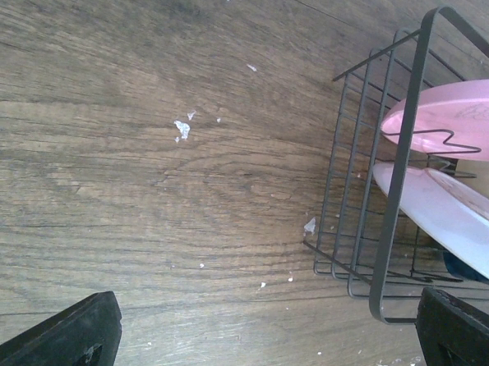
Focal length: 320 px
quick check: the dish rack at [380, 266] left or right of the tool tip right
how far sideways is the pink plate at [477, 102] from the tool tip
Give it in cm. right 16 cm
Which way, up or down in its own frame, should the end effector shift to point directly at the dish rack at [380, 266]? down
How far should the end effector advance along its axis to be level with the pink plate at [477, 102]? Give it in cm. around 18 cm
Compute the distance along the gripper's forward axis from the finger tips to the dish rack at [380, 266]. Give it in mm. around 116 mm
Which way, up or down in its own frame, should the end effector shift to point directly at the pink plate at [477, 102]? up
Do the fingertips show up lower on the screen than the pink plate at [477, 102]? yes
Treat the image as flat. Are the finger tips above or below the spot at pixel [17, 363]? above
